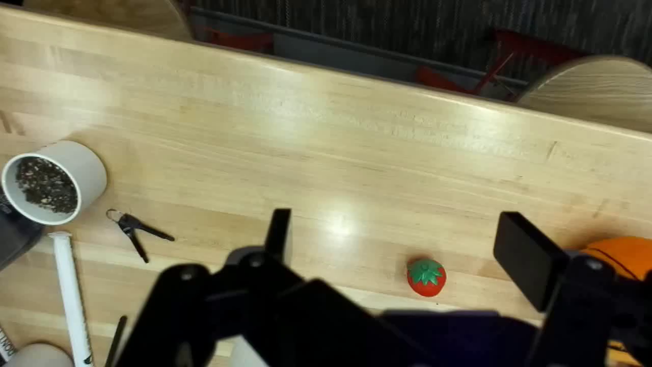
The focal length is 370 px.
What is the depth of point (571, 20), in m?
1.241
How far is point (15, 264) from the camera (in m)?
0.493
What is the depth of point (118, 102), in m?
0.402
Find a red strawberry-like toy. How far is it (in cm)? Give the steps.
Position in the image: (426, 273)
Edges: (407, 277), (445, 277)
Size in pixels = 445 - 407 = 38 px
Physical size: about 4.3 cm
Distance = focal length * physical size / size in pixels = 370 * 4.3 / 38 = 41.9 cm
